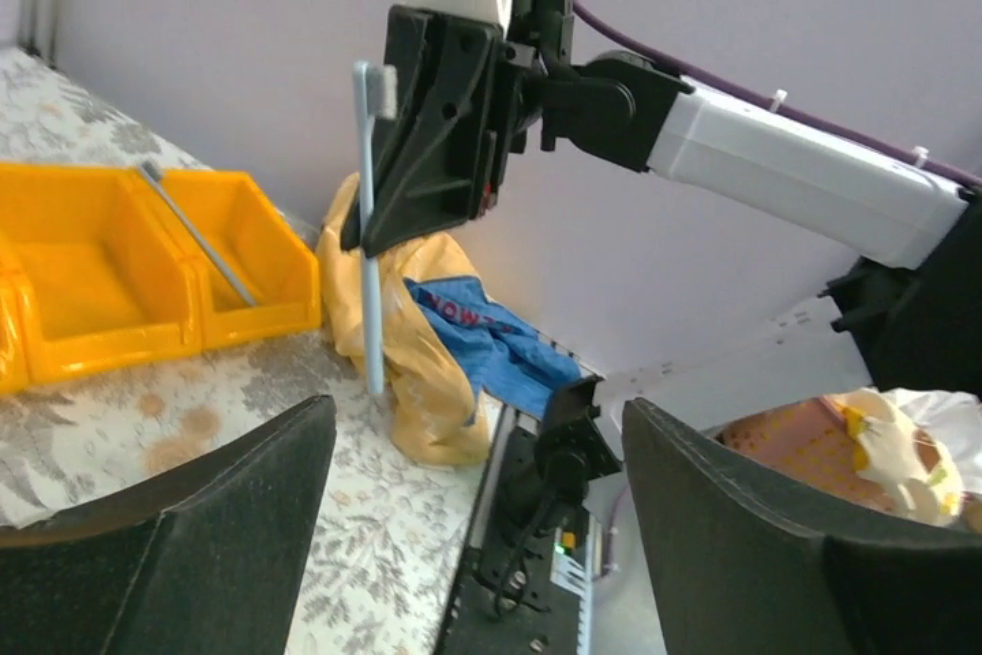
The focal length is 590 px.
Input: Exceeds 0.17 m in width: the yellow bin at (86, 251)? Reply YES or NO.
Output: NO.
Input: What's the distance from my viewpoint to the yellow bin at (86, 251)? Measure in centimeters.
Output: About 52.6 cm.
